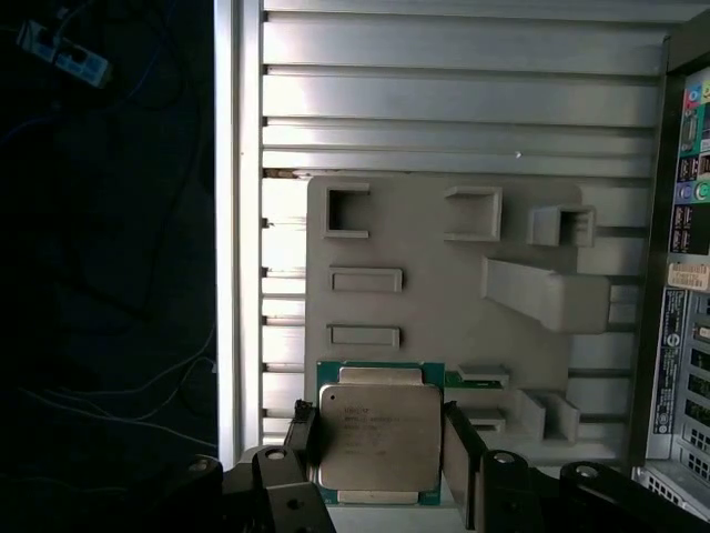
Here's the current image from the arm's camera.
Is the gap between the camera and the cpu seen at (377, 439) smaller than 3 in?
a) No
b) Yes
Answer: a)
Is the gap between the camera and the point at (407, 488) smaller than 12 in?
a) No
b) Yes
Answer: b)
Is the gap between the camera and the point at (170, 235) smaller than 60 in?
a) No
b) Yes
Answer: b)
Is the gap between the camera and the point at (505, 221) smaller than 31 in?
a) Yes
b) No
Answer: a)
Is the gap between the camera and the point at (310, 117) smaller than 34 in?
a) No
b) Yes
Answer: b)
